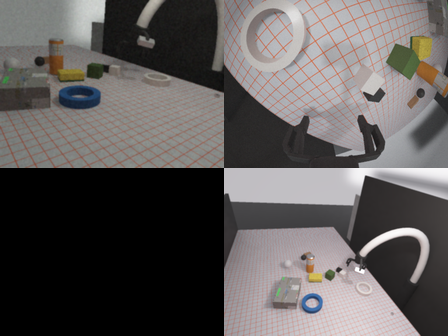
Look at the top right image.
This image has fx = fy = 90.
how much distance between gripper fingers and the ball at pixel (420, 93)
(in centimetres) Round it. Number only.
37

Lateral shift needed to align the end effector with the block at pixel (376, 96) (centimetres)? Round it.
9 to the right

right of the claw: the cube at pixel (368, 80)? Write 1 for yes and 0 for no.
1

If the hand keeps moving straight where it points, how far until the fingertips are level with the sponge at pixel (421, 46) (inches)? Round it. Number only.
1

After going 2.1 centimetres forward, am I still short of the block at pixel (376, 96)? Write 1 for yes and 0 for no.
1

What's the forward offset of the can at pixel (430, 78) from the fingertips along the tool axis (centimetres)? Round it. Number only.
2

